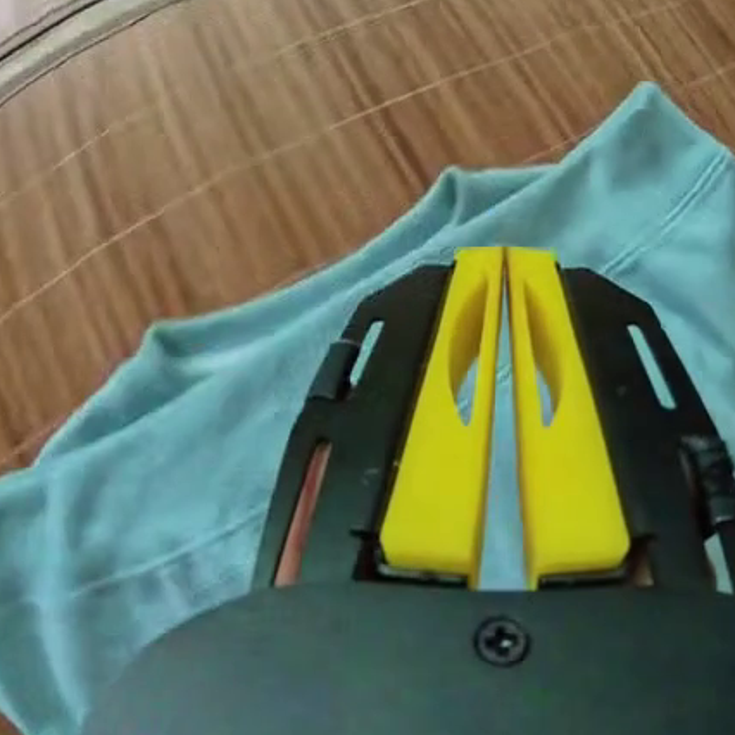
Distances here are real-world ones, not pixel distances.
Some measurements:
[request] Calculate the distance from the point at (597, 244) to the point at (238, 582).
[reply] 24.3 centimetres
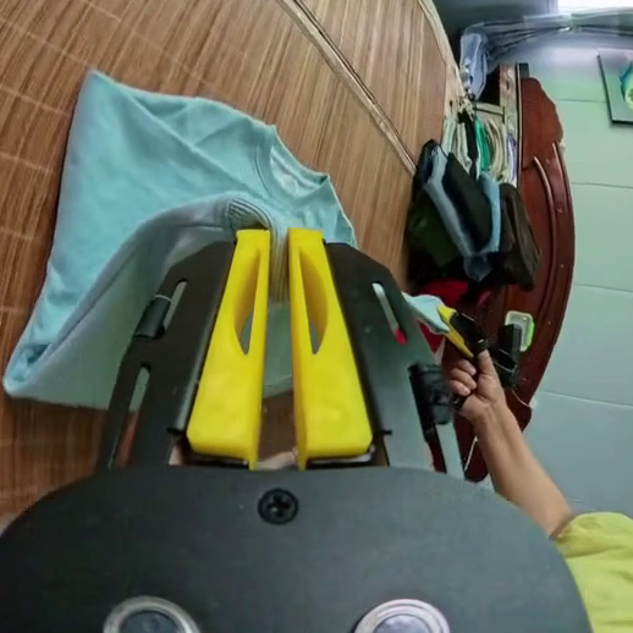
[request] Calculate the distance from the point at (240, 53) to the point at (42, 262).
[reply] 34.8 centimetres
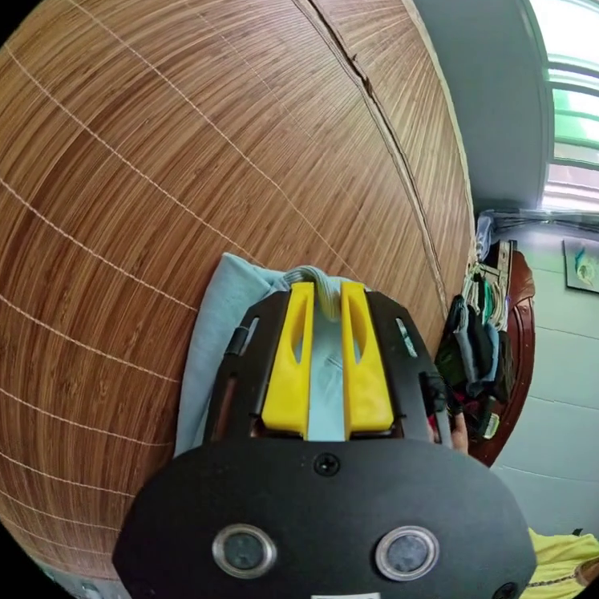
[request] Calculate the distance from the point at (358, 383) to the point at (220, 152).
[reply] 16.6 centimetres
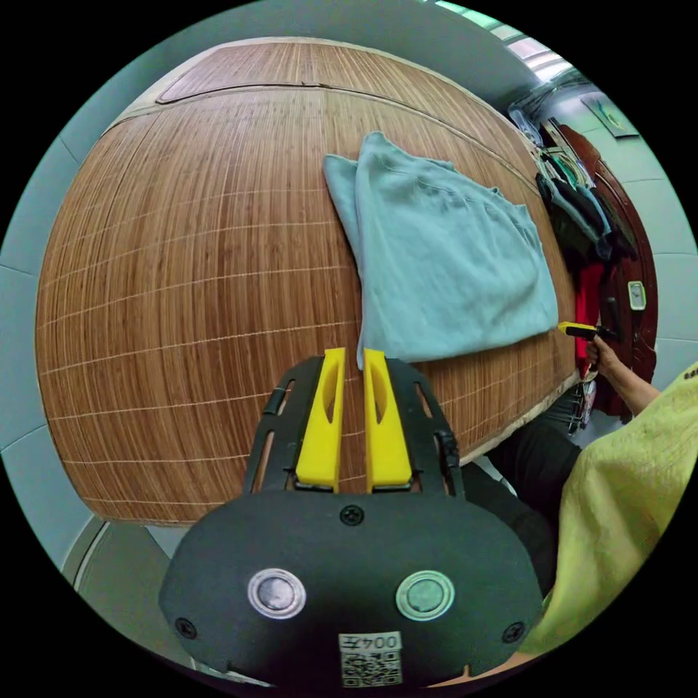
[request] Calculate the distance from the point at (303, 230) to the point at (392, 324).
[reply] 15.2 centimetres
